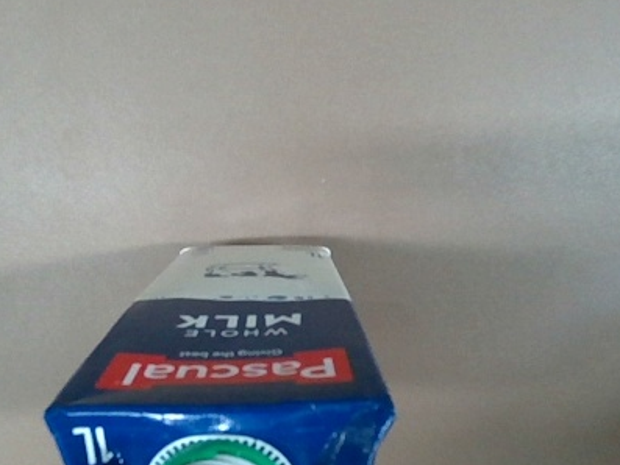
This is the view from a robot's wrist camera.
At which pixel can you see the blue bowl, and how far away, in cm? not in this picture
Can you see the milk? yes
